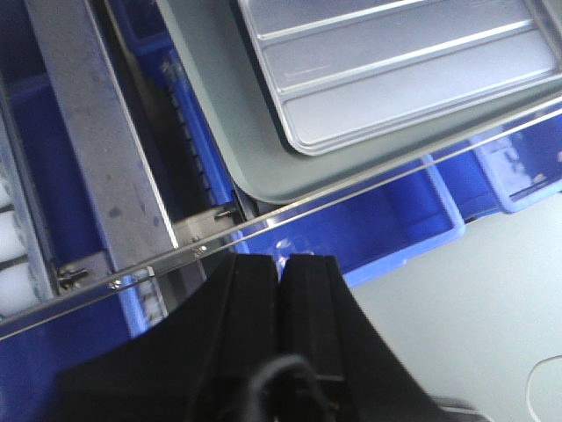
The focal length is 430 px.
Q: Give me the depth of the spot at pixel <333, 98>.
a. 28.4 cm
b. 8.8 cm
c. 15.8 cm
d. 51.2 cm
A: a
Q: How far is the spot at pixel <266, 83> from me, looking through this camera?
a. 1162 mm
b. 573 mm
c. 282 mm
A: c
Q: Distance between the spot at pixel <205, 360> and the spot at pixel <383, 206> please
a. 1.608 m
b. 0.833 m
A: b
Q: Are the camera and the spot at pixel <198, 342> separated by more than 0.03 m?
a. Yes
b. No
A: a
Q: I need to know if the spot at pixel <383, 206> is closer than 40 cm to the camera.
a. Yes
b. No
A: b
